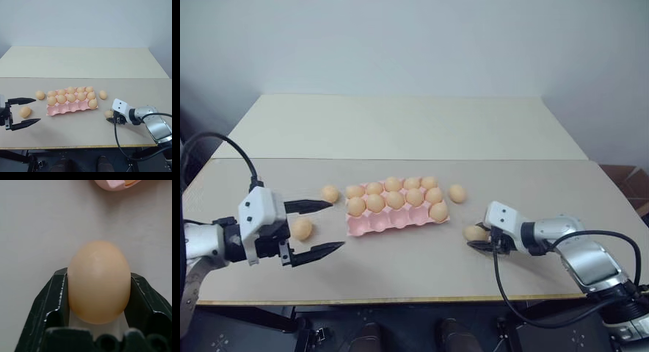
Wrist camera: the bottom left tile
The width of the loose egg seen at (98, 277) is 1.3 inches.
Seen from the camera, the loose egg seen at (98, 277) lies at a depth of 2.7 inches.
